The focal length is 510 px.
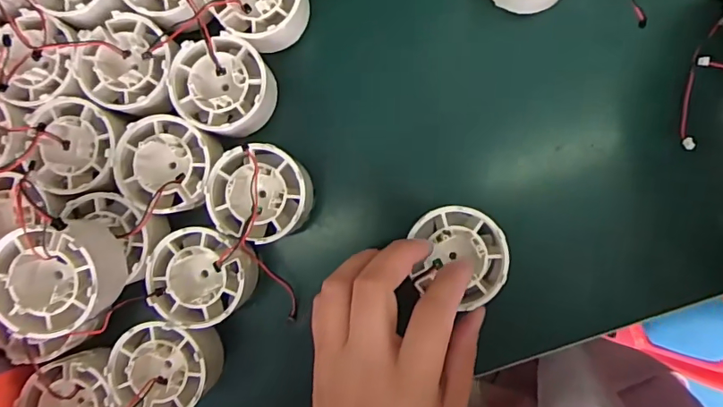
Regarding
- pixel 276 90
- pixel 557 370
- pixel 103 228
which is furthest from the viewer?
pixel 557 370

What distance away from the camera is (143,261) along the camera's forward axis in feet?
0.89

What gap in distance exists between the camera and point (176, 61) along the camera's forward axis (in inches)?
10.57

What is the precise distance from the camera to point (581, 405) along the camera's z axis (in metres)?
0.33

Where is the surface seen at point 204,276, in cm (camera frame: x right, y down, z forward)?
(-8.7, 4.0, 28.0)

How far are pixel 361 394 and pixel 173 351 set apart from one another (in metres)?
0.11

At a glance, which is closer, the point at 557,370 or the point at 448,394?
the point at 448,394

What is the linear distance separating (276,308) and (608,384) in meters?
0.25

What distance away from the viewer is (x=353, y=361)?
225mm

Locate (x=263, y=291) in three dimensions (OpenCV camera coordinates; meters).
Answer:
(-0.060, 0.053, 0.310)

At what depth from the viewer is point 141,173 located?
10.72 inches

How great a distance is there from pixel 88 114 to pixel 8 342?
0.13 meters

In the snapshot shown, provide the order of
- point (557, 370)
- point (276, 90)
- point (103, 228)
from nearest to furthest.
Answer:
point (103, 228)
point (276, 90)
point (557, 370)

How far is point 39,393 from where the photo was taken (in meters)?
0.28

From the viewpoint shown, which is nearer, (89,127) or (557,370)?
(89,127)

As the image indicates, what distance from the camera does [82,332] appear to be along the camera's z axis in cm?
28.6

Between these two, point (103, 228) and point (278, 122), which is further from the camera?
point (278, 122)

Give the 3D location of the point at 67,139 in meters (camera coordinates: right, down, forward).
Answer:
(-0.168, -0.037, 0.290)

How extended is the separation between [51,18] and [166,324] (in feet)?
0.58

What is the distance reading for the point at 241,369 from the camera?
1.019 feet

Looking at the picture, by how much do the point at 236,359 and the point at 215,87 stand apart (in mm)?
161

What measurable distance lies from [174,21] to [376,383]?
0.689 ft

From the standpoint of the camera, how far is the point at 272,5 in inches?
10.51
